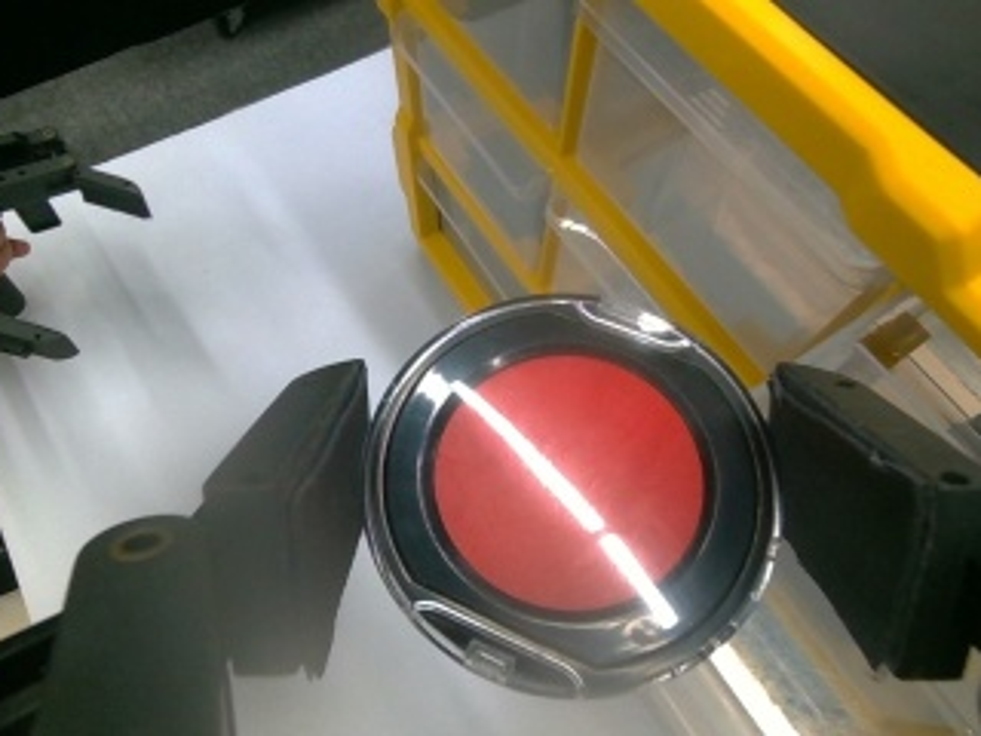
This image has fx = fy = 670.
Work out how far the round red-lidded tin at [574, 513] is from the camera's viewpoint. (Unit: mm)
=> 84
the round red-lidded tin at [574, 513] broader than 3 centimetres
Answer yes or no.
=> Yes
